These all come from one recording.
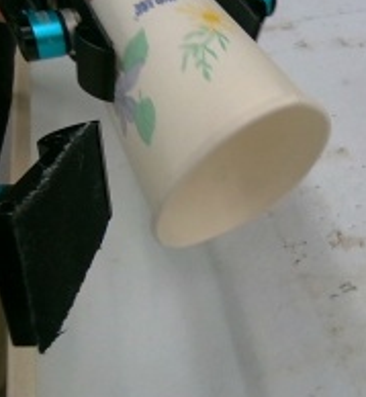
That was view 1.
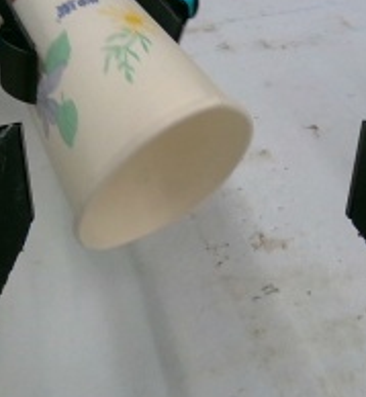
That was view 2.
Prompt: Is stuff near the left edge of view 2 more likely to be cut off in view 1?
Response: no

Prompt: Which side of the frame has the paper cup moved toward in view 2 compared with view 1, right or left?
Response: left

